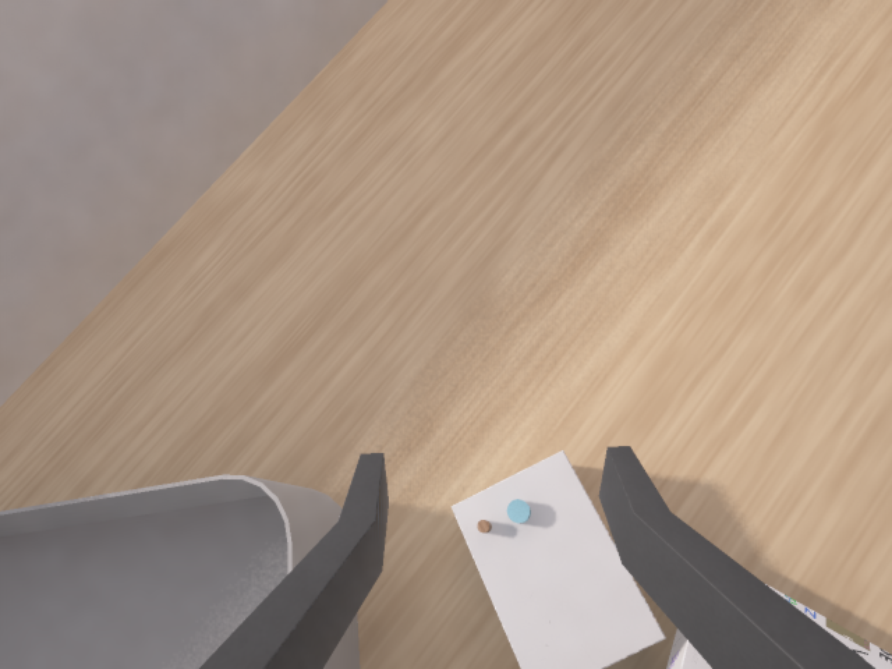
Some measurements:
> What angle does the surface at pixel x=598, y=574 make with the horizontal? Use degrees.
0°
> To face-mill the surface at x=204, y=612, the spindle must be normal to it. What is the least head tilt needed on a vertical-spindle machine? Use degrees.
0°
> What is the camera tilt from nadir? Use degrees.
24°
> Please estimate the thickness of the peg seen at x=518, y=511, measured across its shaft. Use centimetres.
0.9 centimetres
